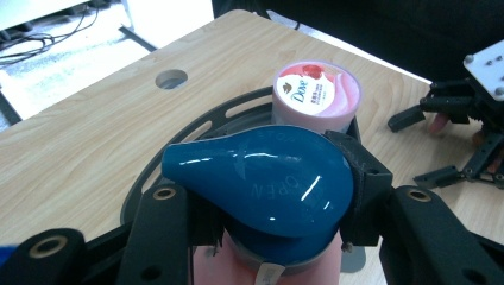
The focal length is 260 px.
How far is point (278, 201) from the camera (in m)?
0.065
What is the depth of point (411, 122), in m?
0.320
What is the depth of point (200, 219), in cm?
7.8
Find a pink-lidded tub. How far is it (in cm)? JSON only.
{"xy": [317, 92], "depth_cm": 27.4}
